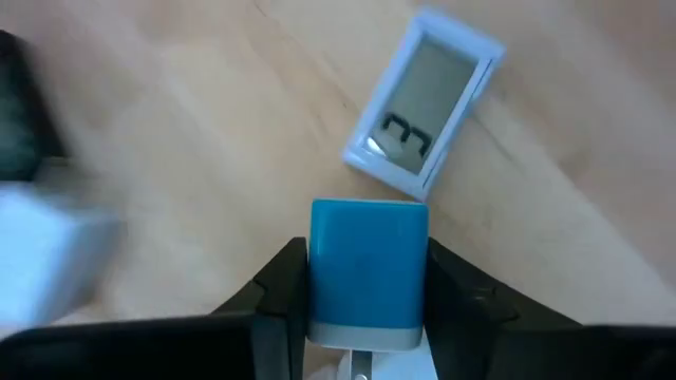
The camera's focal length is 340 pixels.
[INFO] the blurred white block at <43, 259> depth from viewpoint: 11.9 cm
[INFO] nearer item, the surface at <448, 164> vs the small blue block at <367, 263>: the small blue block at <367, 263>
[INFO] camera depth of the surface at <330, 334>: 7.9 cm
[INFO] closer one (the surface at <317, 267>, the surface at <157, 70>): the surface at <317, 267>
[INFO] proximity winner the surface at <203, 127> vs the surface at <498, 60>: the surface at <498, 60>
[INFO] the surface at <583, 72> depth: 12.8 cm
[INFO] the small blue block at <367, 263> → the blurred white block at <43, 259> length: 11.8 cm
